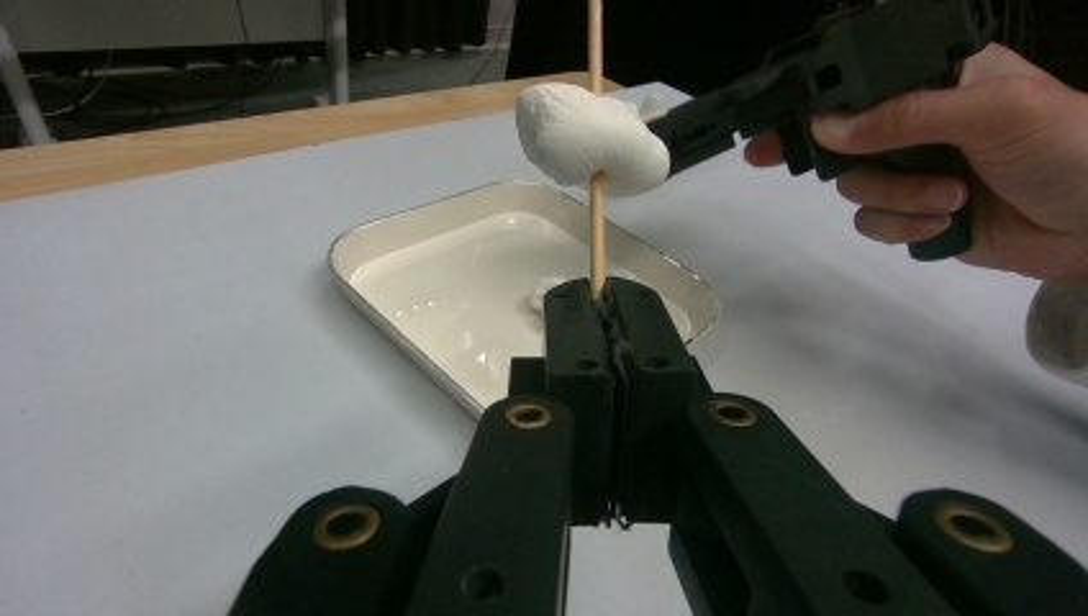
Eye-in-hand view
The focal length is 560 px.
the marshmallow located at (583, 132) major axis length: 1.0 inches
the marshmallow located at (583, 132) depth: 3.4 inches
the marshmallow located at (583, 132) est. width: 0.5 inches
